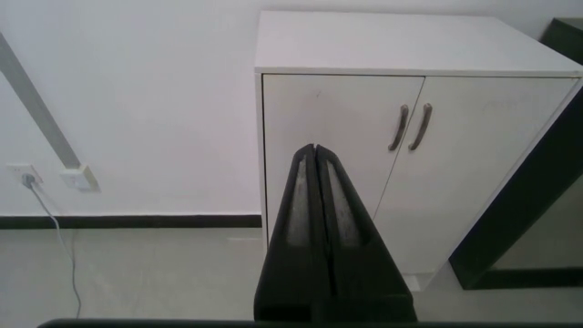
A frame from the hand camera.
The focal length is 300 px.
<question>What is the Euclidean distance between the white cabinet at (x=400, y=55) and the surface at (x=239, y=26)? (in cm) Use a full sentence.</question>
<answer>The vector from the white cabinet at (x=400, y=55) to the surface at (x=239, y=26) has a length of 33.9 cm.</answer>
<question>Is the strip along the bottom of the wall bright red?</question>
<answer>No, it's black.</answer>
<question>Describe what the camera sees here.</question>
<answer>A white cabinet with two doors and curved metal handles stands against a plain white wall. On the left, a cord is plugged into a wall outlet and hangs down to a pale, shiny floor. The dark gripper's fingers point up in the middle of the view, and a dark-framed object stands at the right.</answer>
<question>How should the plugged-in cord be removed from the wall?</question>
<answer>Grip the plug itself and pull straight out, not by the cord.</answer>
